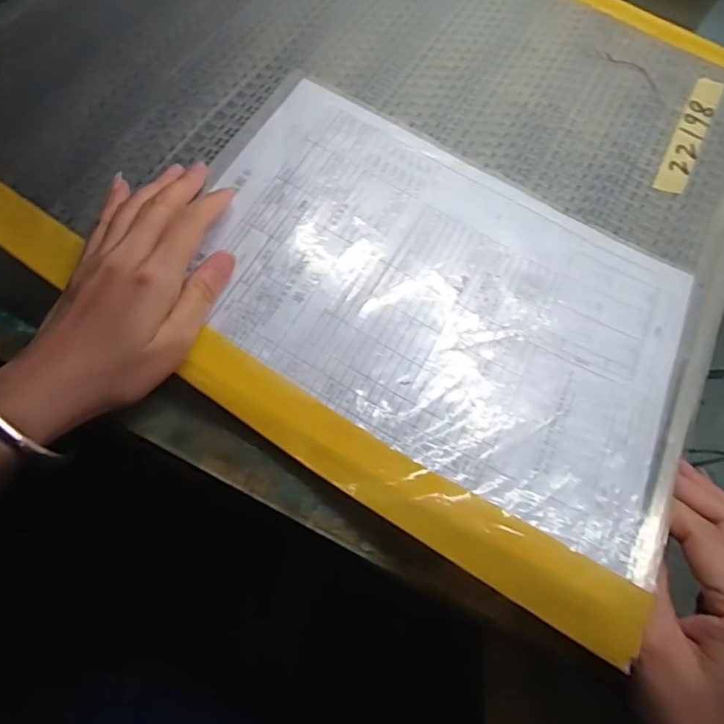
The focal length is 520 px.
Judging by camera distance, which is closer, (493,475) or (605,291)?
(493,475)

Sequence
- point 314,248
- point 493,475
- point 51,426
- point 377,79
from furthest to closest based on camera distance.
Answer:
point 377,79
point 314,248
point 493,475
point 51,426

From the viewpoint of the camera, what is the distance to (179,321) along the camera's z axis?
0.902 feet

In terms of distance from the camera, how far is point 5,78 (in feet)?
1.086

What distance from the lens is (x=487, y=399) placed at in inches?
11.91

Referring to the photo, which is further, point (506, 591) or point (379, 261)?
point (379, 261)

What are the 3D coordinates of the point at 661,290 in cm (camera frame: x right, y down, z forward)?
(18.8, -4.7, 33.6)

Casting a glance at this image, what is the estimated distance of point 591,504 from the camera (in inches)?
10.67

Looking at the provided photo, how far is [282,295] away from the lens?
310 mm

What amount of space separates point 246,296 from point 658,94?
353 millimetres

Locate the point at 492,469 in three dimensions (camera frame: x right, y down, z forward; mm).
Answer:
(66, 53, 283)

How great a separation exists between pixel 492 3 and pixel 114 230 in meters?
0.354

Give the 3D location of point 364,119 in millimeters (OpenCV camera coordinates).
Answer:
(1, -172, 348)

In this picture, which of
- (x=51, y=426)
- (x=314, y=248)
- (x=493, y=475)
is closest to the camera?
(x=51, y=426)

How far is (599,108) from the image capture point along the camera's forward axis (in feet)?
1.241

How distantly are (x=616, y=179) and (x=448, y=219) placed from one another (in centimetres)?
13.1

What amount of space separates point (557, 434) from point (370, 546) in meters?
0.115

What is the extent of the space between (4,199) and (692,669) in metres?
0.426

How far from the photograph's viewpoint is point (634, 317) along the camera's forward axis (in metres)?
0.327

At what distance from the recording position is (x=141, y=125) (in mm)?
332

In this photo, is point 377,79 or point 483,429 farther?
point 377,79

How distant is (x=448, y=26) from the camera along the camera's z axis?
15.17 inches
